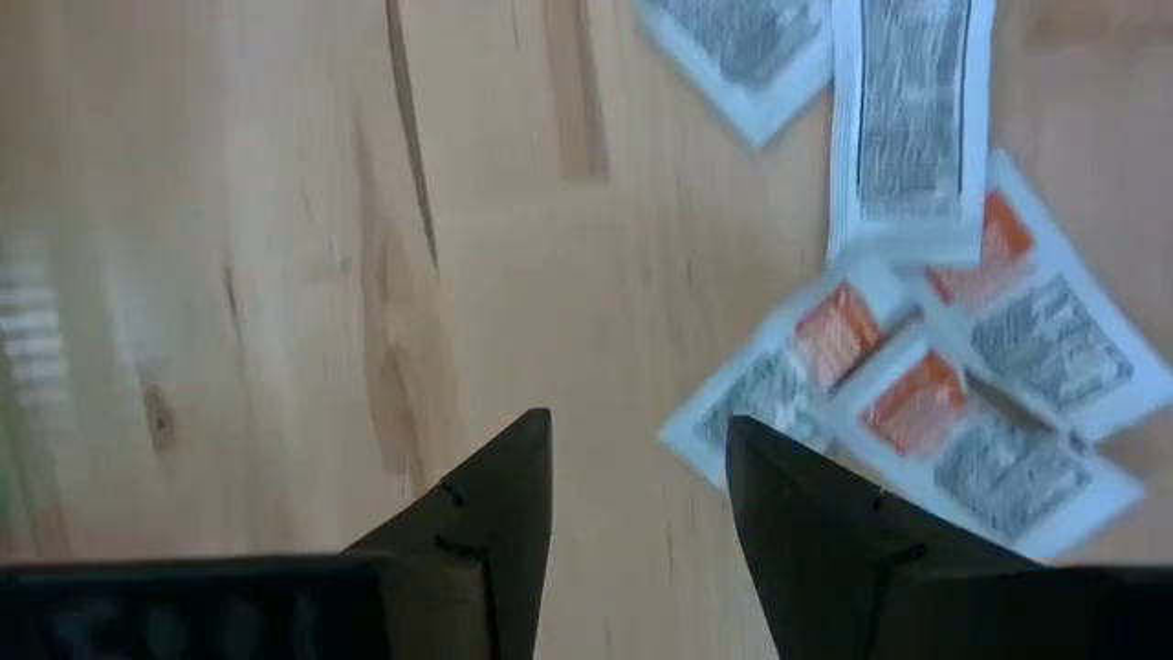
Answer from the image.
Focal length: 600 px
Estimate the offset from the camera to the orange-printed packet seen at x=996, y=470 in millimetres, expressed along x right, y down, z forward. (88, 29, 128)
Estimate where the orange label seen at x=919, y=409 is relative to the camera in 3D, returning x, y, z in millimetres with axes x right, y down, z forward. (72, 16, 130)
